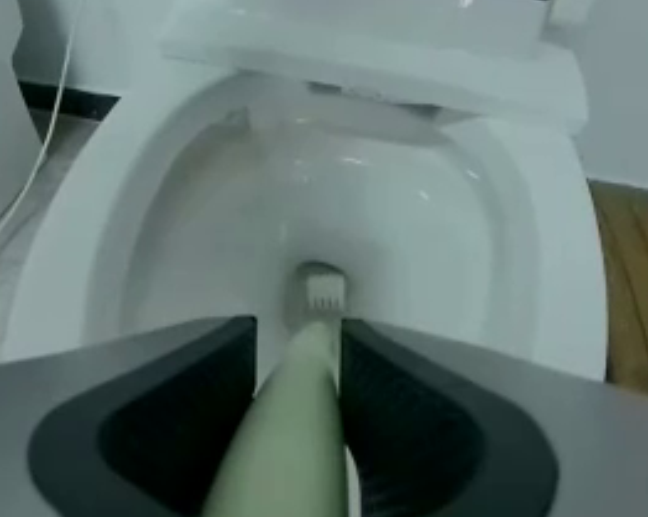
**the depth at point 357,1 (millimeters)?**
259mm.

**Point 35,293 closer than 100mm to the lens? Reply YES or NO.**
NO.

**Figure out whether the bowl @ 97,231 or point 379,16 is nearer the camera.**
The bowl @ 97,231.

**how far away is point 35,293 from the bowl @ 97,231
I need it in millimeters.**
52mm.

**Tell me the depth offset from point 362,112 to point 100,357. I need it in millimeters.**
-283mm.

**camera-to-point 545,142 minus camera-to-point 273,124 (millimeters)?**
-91mm.

